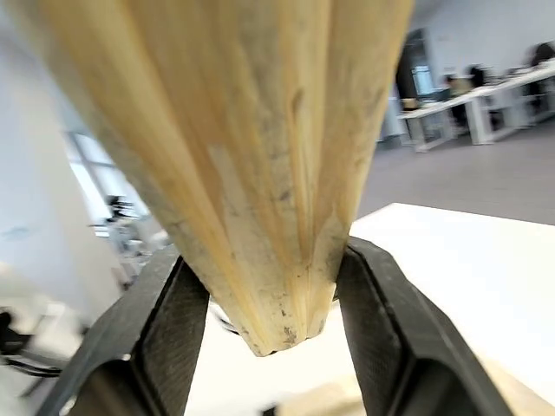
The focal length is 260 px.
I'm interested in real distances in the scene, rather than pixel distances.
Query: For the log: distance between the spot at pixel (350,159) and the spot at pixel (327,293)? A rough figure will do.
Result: Looks like 5 cm.
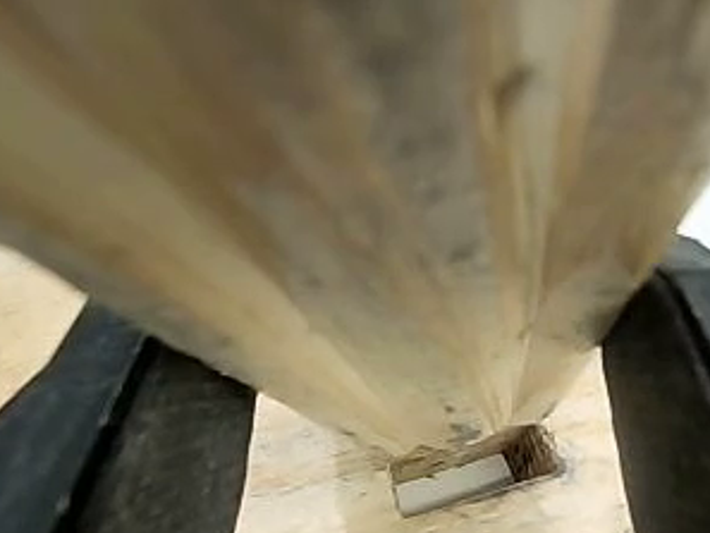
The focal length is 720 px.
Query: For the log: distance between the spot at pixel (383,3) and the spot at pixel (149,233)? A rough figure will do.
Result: Looks like 3 cm.
